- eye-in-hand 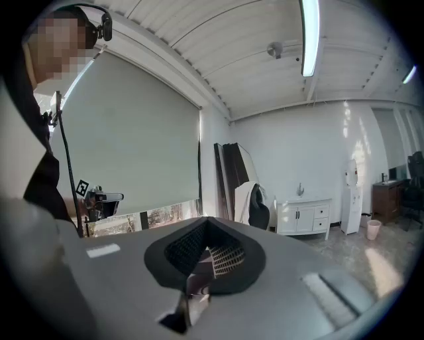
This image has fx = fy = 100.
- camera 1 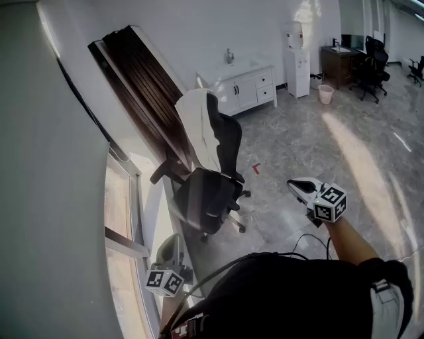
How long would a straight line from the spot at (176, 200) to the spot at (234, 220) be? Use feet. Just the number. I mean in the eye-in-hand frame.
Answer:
3.2
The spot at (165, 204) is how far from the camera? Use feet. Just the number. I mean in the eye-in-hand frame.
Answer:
3.5
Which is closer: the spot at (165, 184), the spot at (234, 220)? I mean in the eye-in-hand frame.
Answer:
spot at (165, 184)
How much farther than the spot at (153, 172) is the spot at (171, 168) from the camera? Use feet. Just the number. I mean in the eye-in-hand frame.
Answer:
0.7
